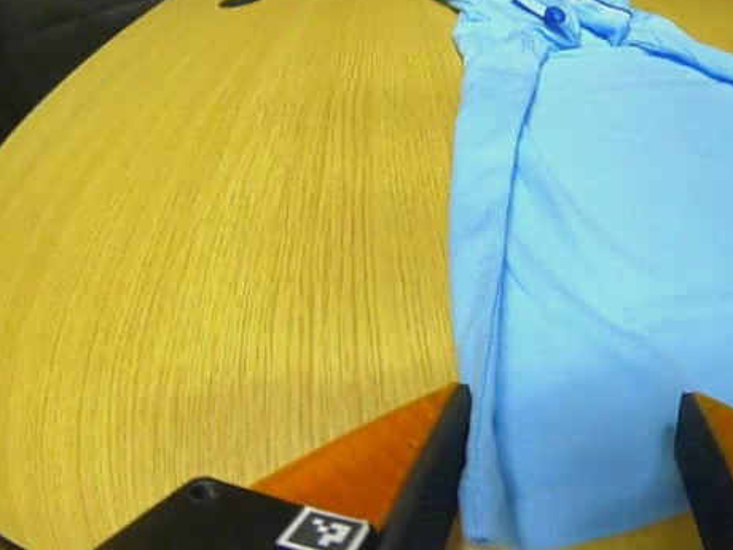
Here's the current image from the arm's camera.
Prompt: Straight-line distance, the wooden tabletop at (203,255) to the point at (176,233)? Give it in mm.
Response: 26 millimetres

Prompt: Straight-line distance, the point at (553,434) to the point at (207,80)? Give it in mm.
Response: 362 millimetres

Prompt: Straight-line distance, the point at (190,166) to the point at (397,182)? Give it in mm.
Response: 126 millimetres

